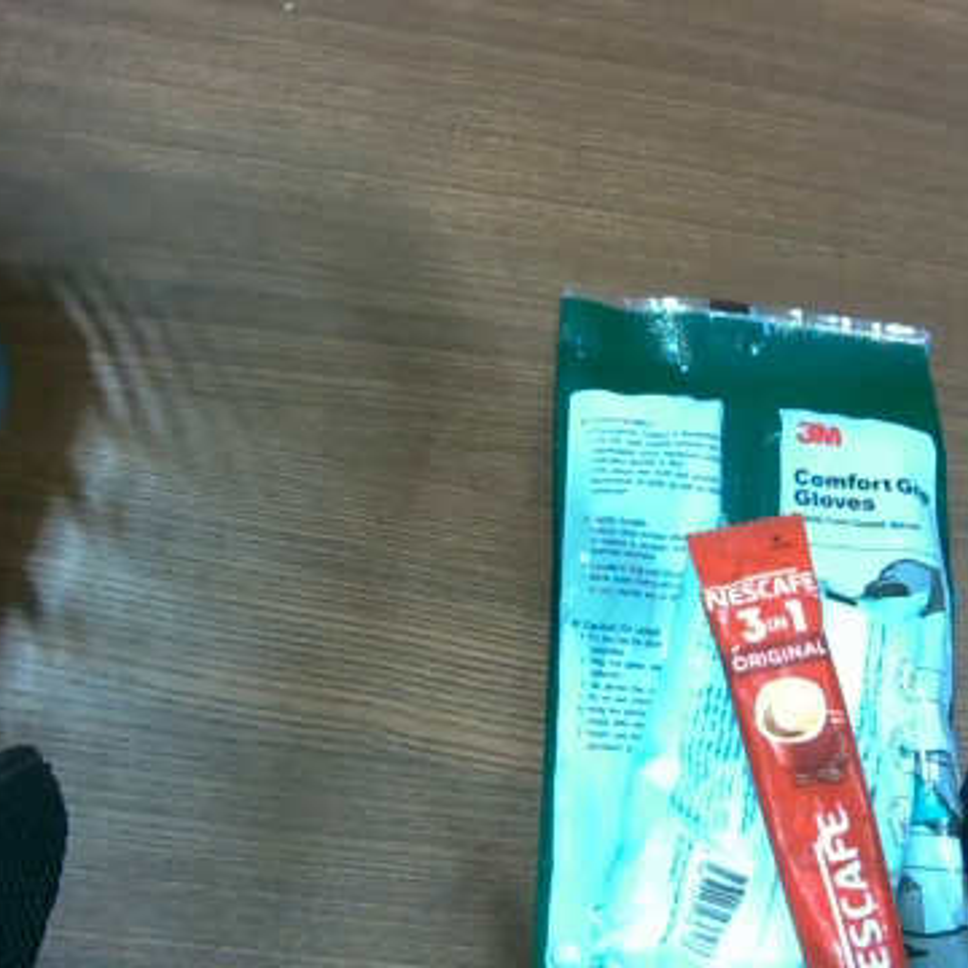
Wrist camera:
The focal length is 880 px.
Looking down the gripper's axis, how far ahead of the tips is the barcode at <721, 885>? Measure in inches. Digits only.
3
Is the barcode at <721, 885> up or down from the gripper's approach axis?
down
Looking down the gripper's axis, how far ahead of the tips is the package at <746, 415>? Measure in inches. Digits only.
8
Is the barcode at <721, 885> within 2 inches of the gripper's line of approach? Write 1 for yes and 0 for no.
0
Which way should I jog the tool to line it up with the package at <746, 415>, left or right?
right
